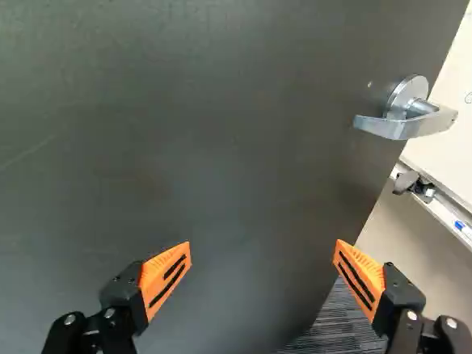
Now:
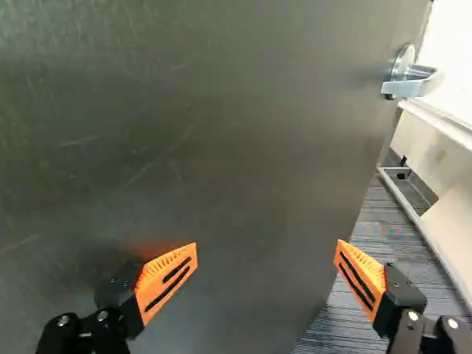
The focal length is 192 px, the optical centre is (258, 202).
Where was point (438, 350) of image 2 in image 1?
on the gripper
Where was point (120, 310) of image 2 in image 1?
on the gripper
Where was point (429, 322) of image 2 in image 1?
on the gripper
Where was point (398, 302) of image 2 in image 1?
on the gripper
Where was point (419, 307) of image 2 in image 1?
on the gripper
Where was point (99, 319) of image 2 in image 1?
on the gripper
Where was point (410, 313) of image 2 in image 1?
on the gripper
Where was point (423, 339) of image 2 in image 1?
on the gripper
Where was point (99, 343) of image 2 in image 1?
on the gripper
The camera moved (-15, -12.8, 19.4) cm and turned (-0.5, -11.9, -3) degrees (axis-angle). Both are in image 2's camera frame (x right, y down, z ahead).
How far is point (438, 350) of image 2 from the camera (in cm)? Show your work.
Same point in image 1: it moves with the camera, so can't triangulate
Depth ~ 9.7 cm
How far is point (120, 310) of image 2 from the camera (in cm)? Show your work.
Same point in image 1: it moves with the camera, so can't triangulate
Depth ~ 10.4 cm
